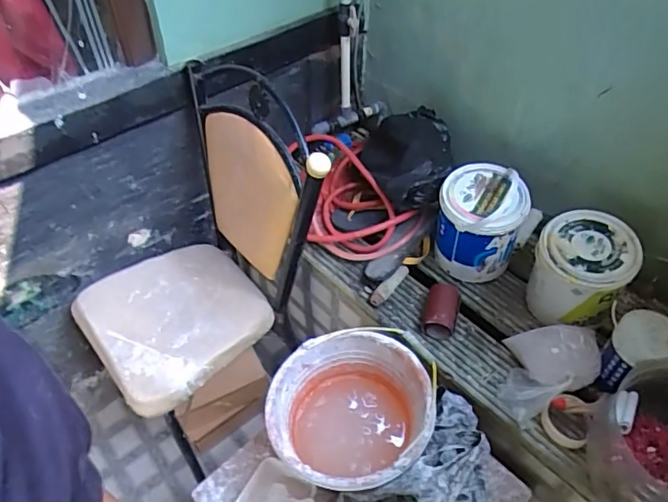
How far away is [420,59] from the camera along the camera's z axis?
1.23m

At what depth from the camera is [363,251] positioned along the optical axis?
1206 millimetres

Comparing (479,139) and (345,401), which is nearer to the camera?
(345,401)

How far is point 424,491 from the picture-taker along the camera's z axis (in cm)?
79.5

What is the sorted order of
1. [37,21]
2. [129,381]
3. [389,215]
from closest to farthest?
1. [37,21]
2. [129,381]
3. [389,215]

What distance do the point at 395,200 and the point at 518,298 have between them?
34.5cm

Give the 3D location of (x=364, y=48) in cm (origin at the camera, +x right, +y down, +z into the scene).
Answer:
(7.6, -49.9, 130.9)

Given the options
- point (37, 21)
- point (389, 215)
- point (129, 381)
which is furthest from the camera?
point (389, 215)

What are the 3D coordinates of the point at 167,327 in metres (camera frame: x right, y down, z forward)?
(-0.349, 0.160, 1.133)

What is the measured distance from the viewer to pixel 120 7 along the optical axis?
36.91 inches

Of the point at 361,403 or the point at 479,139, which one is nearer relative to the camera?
the point at 361,403

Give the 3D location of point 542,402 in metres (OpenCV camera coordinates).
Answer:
(0.372, 0.270, 0.941)

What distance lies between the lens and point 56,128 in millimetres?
938

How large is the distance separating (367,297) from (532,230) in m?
0.42

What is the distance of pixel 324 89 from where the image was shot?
1327 millimetres

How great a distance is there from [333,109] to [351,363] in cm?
68.4

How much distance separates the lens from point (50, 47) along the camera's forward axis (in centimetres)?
94.9

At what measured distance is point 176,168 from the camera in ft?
3.91

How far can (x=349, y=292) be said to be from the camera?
1178 mm

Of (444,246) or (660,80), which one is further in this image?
(444,246)

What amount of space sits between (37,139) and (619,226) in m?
1.06

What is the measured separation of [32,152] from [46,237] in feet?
0.72

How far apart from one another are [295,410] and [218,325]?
0.28 m
